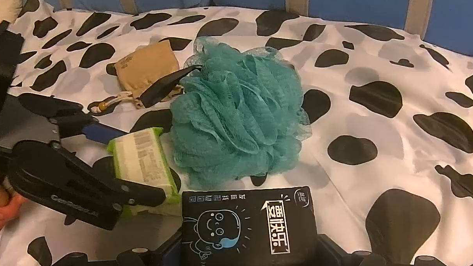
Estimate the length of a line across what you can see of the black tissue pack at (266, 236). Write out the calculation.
Actual span ≈ 6.1 cm
Endpoints: (180, 238), (317, 236)
Span in the image = √((317 - 180)² + (238 - 236)²) = 137 px
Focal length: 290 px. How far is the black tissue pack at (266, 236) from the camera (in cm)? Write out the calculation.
Distance = focal length × actual span / span in the image = 290 × 6.1 / 137 = 12.9 cm
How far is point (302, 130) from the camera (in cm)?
24.1
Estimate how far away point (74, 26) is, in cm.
57.7
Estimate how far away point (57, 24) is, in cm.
57.8
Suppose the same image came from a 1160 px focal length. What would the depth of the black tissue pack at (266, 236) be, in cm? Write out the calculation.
Distance = focal length × actual span / span in the image = 1160 × 6.1 / 137 = 51.6 cm
